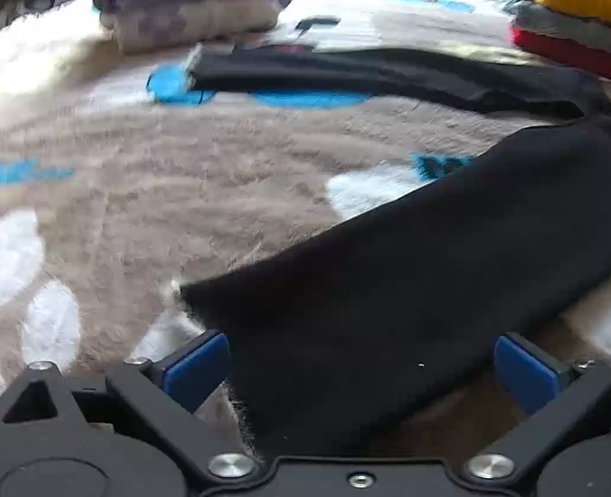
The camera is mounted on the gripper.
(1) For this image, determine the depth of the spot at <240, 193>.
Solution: Around 25.4 centimeters.
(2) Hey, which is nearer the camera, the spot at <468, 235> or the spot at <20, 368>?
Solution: The spot at <20, 368>.
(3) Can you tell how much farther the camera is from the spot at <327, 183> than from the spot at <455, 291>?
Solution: Around 6.6 centimeters.
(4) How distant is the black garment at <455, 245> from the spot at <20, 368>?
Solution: Around 22.0 centimeters.
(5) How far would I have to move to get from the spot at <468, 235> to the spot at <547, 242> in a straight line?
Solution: Around 4.9 centimeters.
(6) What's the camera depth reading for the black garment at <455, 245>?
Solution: Around 21.6 centimeters.
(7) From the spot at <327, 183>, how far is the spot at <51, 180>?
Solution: Around 19.2 centimeters.
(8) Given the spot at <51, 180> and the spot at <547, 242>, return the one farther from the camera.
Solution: The spot at <51, 180>.
